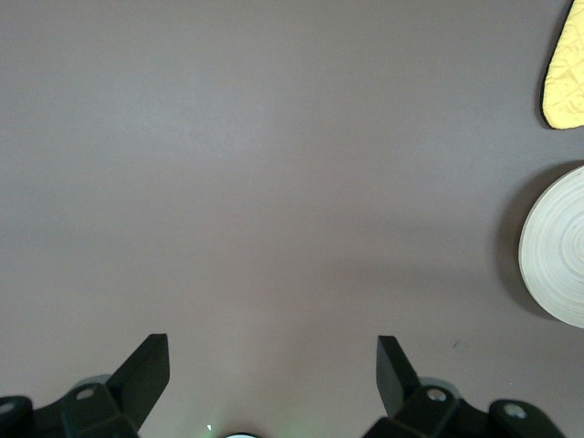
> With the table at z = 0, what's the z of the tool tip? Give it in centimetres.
48.5
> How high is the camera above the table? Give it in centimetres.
63.8
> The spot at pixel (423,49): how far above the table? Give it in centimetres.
0.0
